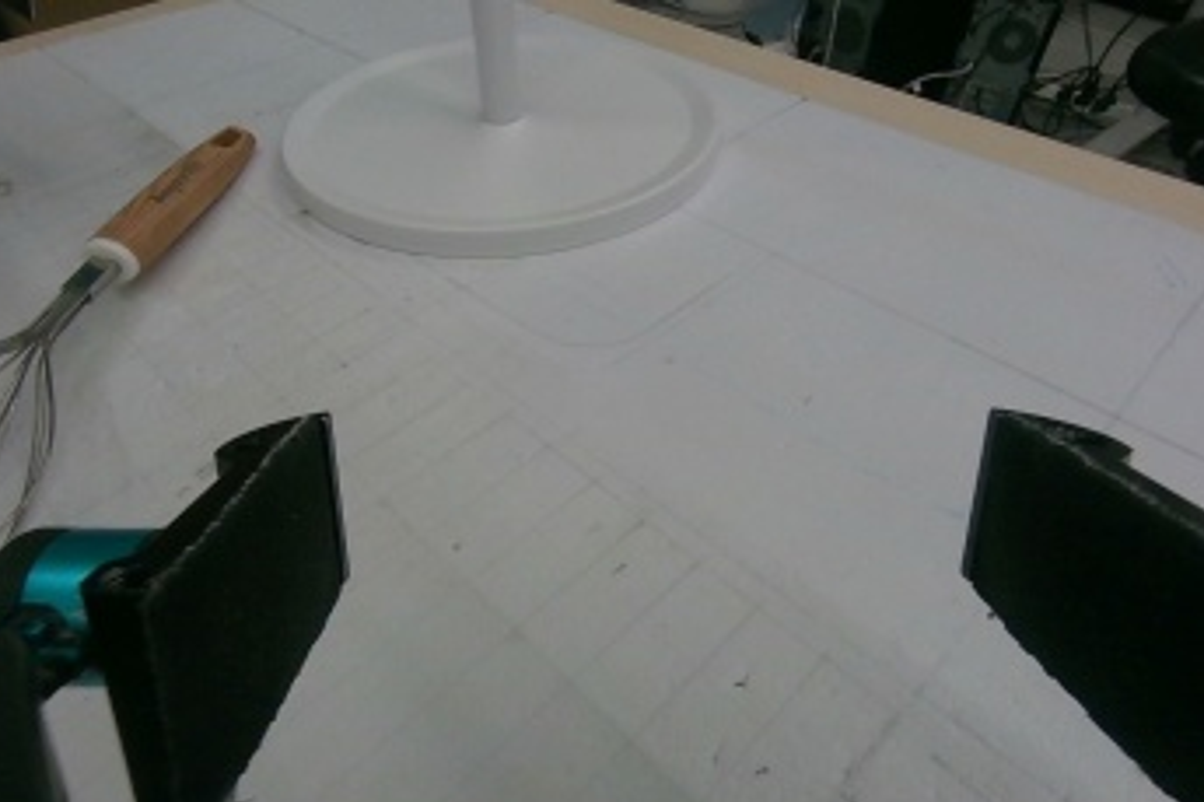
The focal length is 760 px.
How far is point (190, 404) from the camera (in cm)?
24.7
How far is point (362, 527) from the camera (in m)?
0.21
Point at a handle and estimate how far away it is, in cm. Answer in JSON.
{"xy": [155, 218], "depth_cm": 29.1}
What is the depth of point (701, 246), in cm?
30.1
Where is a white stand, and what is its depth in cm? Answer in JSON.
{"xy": [442, 169], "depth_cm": 33.1}
